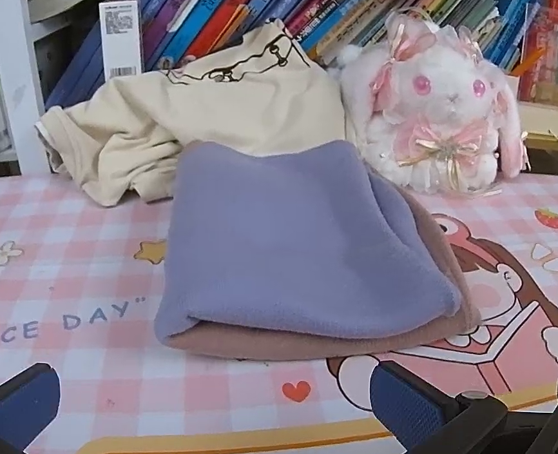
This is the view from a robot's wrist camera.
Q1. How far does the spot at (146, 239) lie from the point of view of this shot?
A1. 0.399 meters

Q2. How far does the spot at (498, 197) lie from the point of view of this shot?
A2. 0.495 meters

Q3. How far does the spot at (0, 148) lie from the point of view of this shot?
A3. 0.548 meters

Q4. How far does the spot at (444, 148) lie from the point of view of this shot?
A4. 0.466 meters

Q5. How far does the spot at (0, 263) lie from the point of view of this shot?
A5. 0.360 meters

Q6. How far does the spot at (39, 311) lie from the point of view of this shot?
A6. 0.314 meters

